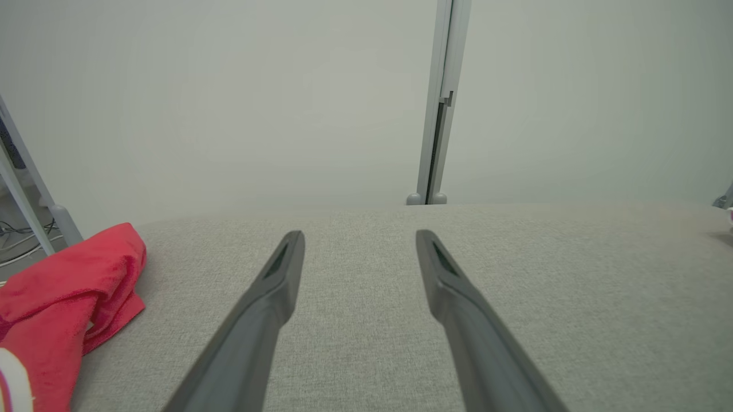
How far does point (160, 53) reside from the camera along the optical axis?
57.2 centimetres

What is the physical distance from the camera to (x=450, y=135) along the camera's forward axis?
71.8cm

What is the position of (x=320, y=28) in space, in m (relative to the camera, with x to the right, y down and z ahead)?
(-0.096, -0.396, 0.580)

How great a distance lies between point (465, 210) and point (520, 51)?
462 mm

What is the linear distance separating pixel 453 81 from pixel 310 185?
0.434 meters

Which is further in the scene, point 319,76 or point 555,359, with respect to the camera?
point 319,76

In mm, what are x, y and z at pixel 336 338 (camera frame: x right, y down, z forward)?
(-25, 97, 225)

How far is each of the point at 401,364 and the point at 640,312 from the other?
8.96 inches

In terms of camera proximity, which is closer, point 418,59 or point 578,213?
point 578,213

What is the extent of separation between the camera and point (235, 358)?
0.060 meters

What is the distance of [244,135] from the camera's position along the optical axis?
26.47 inches

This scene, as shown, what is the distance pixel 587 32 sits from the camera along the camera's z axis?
61.5cm

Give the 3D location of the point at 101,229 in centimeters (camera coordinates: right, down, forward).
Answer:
(-74.4, 3.0, 76.0)

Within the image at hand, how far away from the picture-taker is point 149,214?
749mm

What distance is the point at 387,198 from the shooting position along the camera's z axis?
2.589ft

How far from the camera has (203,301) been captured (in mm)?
261

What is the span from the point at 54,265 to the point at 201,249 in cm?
13.1

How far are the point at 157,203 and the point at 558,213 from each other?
2.980 feet

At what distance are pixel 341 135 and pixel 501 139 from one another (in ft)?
1.364

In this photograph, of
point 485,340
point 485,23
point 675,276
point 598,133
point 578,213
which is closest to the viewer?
point 485,340

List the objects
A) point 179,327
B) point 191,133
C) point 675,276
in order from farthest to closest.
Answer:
point 191,133
point 675,276
point 179,327

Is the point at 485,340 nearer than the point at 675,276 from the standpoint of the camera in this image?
Yes

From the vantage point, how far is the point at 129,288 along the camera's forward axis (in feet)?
0.805
